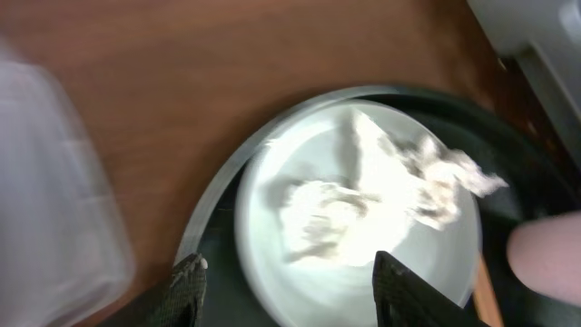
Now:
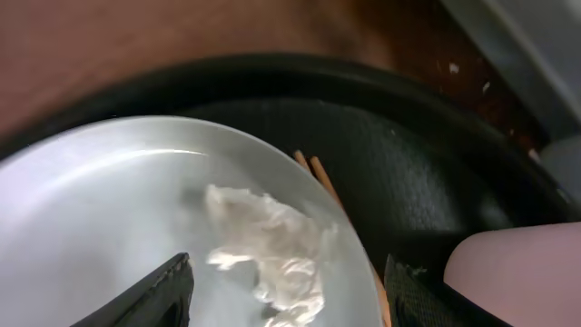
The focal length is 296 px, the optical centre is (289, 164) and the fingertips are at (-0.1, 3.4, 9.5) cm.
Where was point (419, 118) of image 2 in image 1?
[510, 150]
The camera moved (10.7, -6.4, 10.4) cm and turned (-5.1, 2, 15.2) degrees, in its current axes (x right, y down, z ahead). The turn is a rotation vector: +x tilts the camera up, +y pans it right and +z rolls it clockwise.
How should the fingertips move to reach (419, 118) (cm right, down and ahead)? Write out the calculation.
Same point in image 1: (510, 150)
Lens distortion: small
With the camera's turn undone = (510, 150) rotated by (5.1, -2, -15.2) degrees = (483, 68)
Parallax in x = 483 - 419 = 64 px
Pixels from centre = 483 - 289 = 194 px
Depth = (focal length * move right - pixels from centre * move ahead) / parallax = (296 * 10.7 - 194 * 10.4) / 64 = (3167.2 - 2017.6) / 64 = 1149.6 / 64 = 18.0 cm
Right of the camera = (x - centre x) * depth / focal length = (419 - 289) * 18.0 / 296 = 7.9 cm
Down from the camera = (y - centre y) * depth / focal length = (118 - 164) * 18.0 / 296 = -2.8 cm
Offset = (right, down, depth) - fingertips = (7.9, -2.8, 18.0) - (-0.1, 3.4, 9.5) = (8.0, -6.2, 8.5) cm
Between the fingers? no
